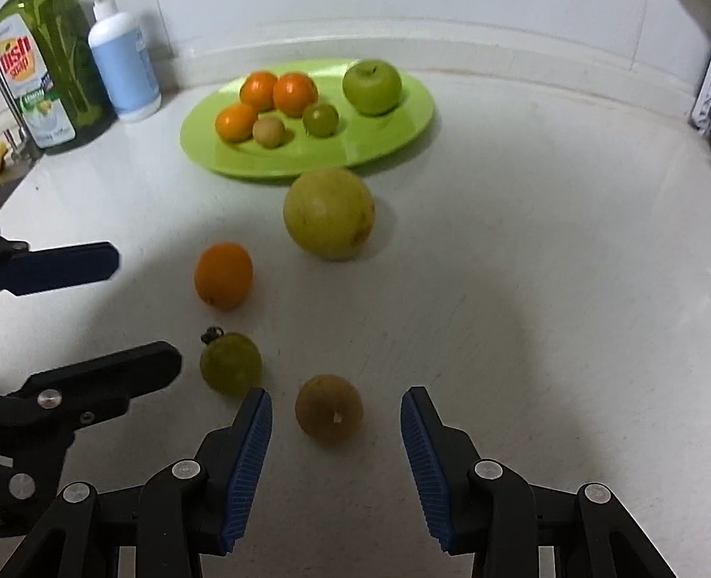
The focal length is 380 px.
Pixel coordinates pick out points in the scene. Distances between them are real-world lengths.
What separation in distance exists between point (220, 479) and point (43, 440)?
4.9cm

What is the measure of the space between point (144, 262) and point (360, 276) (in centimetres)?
14.3

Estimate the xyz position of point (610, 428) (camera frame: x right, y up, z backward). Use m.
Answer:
(0.127, -0.068, -0.149)

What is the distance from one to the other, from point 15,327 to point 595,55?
0.646m

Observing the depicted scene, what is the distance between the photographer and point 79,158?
0.332 m

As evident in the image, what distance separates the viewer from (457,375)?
0.173m

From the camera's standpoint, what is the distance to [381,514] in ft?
0.449

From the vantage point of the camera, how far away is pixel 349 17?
1.151 feet

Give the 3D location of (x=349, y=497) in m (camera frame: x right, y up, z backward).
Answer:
(-0.002, -0.086, -0.142)

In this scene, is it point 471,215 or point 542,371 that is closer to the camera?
point 542,371

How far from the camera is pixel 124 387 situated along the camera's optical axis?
98 millimetres

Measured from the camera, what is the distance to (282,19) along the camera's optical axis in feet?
1.159

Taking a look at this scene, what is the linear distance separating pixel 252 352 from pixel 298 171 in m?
0.132

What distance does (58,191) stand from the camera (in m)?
0.296

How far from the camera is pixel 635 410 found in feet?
0.502

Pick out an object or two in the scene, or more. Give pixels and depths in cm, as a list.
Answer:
- green plate (393, 140): 26.3 cm
- counter (580, 301): 19.5 cm

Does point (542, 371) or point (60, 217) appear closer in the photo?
point (542, 371)

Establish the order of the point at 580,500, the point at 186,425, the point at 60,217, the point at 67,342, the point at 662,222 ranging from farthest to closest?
1. the point at 60,217
2. the point at 662,222
3. the point at 67,342
4. the point at 186,425
5. the point at 580,500
